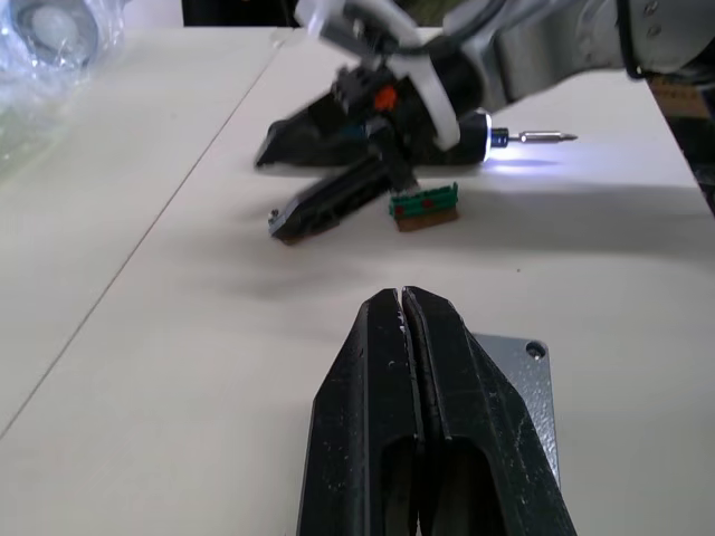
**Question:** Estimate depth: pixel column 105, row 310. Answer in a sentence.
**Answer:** In camera coordinates, pixel column 105, row 310 has a depth of 280 millimeters.

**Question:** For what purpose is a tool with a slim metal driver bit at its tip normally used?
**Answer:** Turning screws.

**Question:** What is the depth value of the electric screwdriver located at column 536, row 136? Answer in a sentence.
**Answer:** The electric screwdriver located at column 536, row 136 is at a depth of 362 millimeters.

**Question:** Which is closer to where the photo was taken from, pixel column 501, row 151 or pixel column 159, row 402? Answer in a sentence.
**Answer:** Comparing pixel column 501, row 151 and pixel column 159, row 402, the smaller distance from the camera belongs to pixel column 159, row 402.

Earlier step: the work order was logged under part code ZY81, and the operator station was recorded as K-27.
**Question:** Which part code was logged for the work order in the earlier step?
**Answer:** The part code logged for the work order was ZY81.

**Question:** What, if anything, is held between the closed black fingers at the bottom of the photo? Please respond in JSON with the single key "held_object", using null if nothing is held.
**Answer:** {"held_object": null}

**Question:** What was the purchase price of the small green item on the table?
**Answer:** The photo cannot tell.

